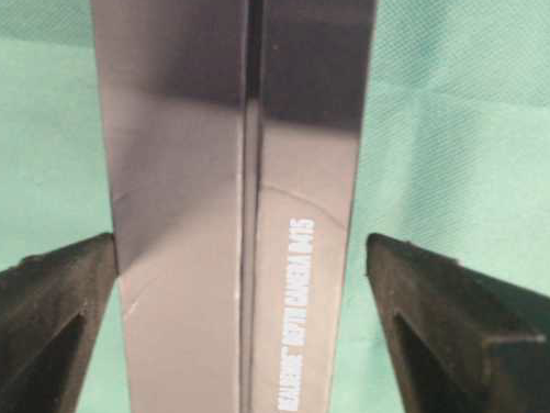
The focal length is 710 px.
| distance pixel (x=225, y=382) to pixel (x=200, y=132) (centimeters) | 6.4 |
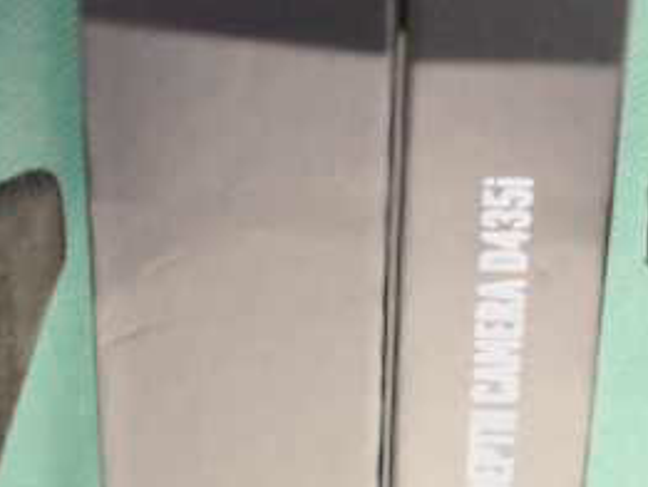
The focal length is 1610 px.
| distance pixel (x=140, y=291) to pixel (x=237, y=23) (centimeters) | 3.0 |
